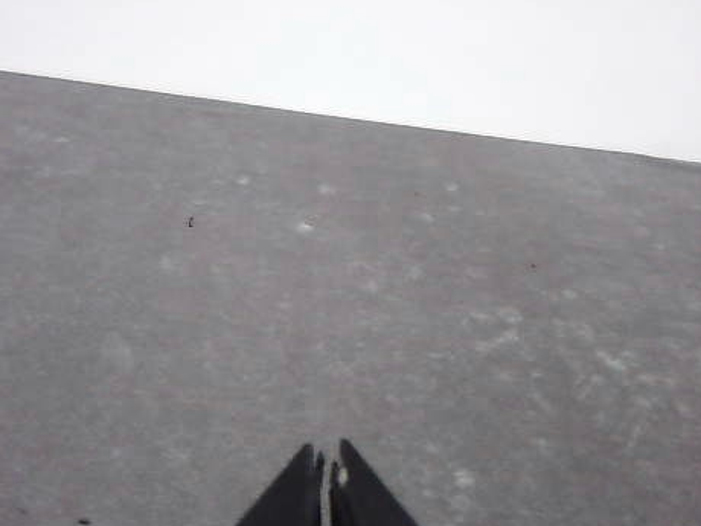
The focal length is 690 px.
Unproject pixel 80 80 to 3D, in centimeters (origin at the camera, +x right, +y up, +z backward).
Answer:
(-26.1, 17.6, -67.2)

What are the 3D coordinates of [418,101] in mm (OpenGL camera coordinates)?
(67, 159, -696)

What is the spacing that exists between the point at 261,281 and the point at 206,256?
0.041 metres

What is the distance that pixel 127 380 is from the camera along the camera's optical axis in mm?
312

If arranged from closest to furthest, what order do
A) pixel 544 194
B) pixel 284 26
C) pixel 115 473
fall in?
pixel 115 473 < pixel 544 194 < pixel 284 26

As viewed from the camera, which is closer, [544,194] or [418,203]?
[418,203]

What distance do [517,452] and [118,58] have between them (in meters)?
0.536

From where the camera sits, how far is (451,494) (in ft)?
0.932

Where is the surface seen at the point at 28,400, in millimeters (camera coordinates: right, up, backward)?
(-138, -59, -291)

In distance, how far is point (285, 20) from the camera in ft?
2.146

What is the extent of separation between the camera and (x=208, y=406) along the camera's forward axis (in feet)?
1.004

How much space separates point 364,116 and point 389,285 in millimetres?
316

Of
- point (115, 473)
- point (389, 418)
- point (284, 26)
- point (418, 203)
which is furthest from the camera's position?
point (284, 26)

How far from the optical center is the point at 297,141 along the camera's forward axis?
63.7 cm

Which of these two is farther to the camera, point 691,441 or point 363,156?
point 363,156

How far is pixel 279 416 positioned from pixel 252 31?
0.454 m

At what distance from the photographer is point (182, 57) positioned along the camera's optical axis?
0.665m

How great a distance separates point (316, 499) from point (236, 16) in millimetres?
616

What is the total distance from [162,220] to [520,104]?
402mm

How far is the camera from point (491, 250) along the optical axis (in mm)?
497

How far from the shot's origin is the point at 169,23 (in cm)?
64.9

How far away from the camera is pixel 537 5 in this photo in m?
0.657

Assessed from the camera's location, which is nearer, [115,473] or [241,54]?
[115,473]
